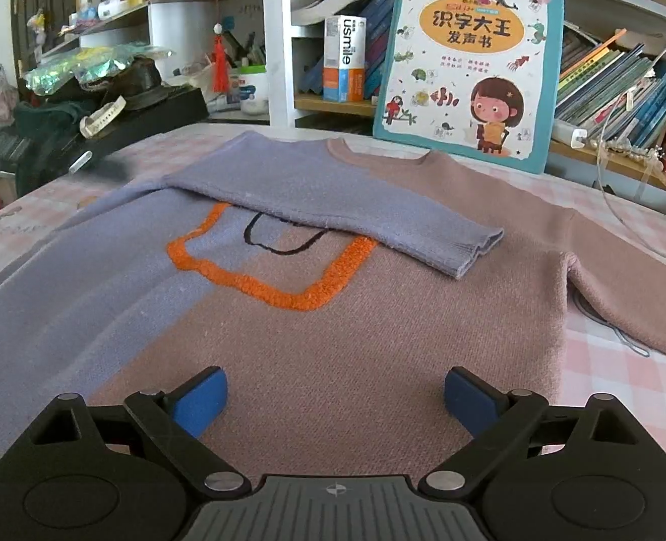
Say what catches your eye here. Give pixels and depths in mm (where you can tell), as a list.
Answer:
- pink sleeve [649, 289]: 209 mm
- pink checked tablecloth [649, 400]
- two-tone sweater [347, 340]: 173 mm
- toothpaste box [344, 65]: 514 mm

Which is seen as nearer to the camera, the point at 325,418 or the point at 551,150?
the point at 325,418

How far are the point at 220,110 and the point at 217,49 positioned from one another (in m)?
0.151

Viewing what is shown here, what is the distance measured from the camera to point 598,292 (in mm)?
200

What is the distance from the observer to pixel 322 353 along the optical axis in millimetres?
167

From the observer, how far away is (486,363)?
0.153 metres

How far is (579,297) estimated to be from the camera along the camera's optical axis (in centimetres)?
20.9

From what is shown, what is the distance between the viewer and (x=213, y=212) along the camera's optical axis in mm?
289

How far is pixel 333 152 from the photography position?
0.409 m

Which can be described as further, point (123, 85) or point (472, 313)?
point (123, 85)

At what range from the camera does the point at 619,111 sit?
391mm

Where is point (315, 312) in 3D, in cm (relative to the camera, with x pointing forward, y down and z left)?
(19.1, 2.1, 0.9)

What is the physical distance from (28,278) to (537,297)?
0.330 meters

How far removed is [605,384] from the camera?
150 millimetres

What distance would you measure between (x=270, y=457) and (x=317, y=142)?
380 millimetres

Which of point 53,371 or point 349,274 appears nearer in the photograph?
point 53,371

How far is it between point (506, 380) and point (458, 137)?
0.397 m

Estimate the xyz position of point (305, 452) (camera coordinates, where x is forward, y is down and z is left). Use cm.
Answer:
(12.5, 6.6, 1.0)
